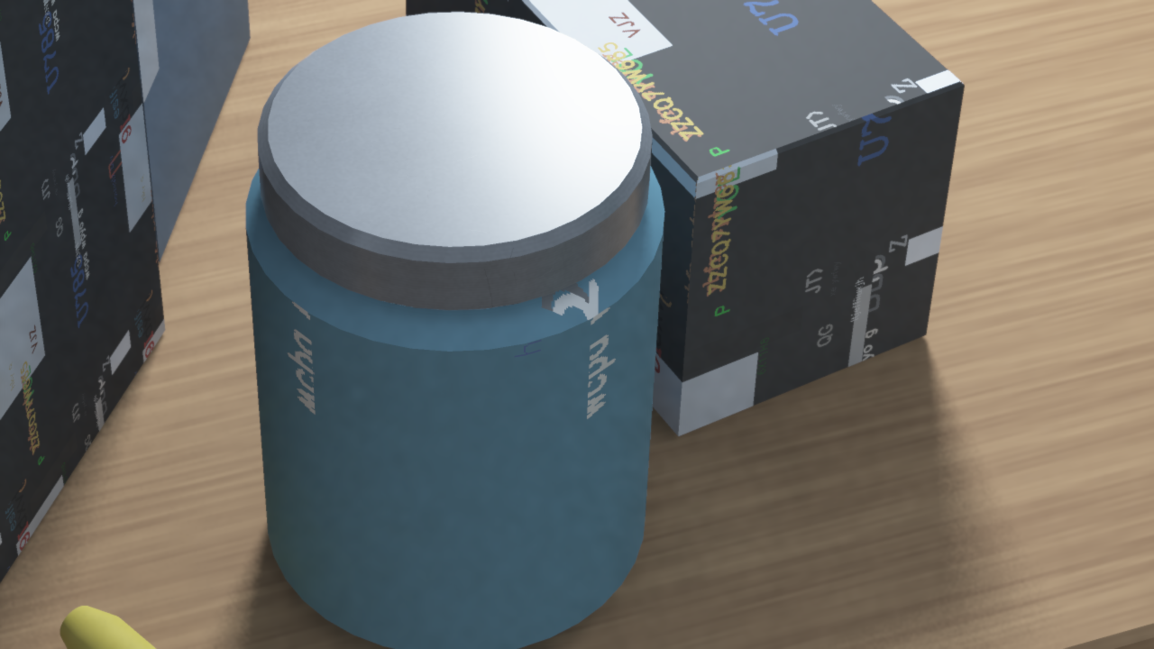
What's the depth of the jar @ (454, 329) in this frame? [cm] Roughly is fine. Tell me briefly. -> Roughly 49 cm from the viewpoint.
What's the depth of the box @ (775, 182) in this frame? [cm] Roughly is fine. Tell me briefly. -> Roughly 56 cm from the viewpoint.
What's the depth of pixel (358, 580) in this frame? [cm] Roughly is fine. Tell me briefly. -> Roughly 53 cm from the viewpoint.
What's the depth of pixel (823, 513) in this frame? [cm] Roughly is fine. Tell me briefly. -> Roughly 58 cm from the viewpoint.
What's the depth of pixel (157, 50) in this frame? [cm] Roughly is fine. Tell me briefly. -> Roughly 61 cm from the viewpoint.
What's the depth of pixel (315, 107) in this frame? [cm] Roughly is fine. Tell me briefly. -> Roughly 50 cm from the viewpoint.
I'd like the distance from the camera to pixel (44, 38). [cm] Roughly is fine. Tell me briefly. -> Estimated at 52 cm.
What's the distance from my viewpoint to pixel (1080, 4)? [cm] Roughly is fine. Tell me briefly. -> The depth is 72 cm.
